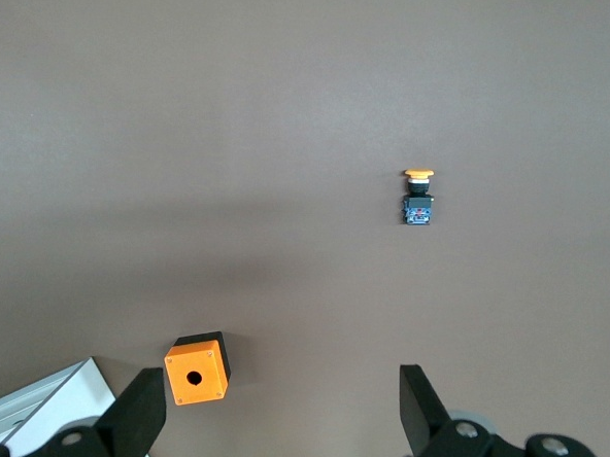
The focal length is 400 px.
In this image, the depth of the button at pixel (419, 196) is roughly 56.7 cm.
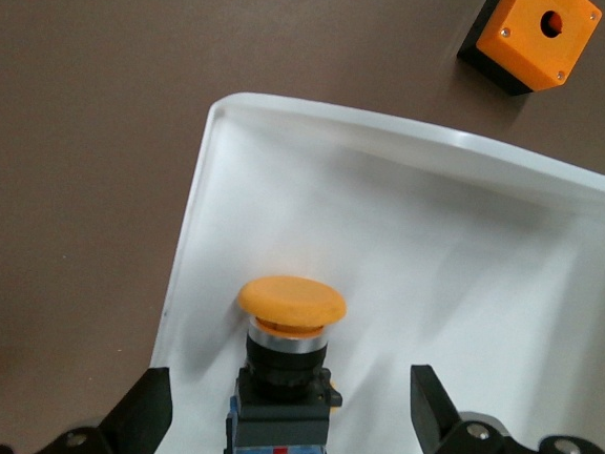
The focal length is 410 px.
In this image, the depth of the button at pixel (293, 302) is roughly 14.1 cm.
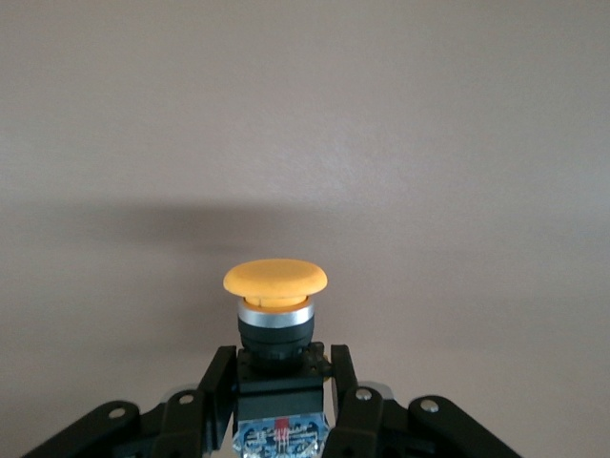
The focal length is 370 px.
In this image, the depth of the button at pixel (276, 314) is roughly 13.5 cm.
